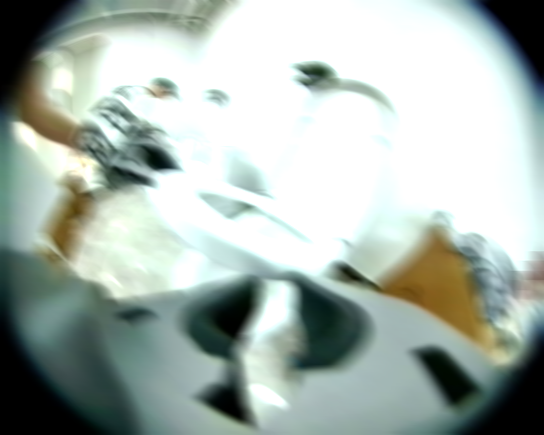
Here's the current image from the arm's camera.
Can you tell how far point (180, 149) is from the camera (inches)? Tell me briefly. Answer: Roughly 49.7 inches.
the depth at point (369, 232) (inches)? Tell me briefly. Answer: That's 23.3 inches.
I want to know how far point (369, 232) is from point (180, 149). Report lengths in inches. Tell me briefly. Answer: Roughly 80.0 inches.
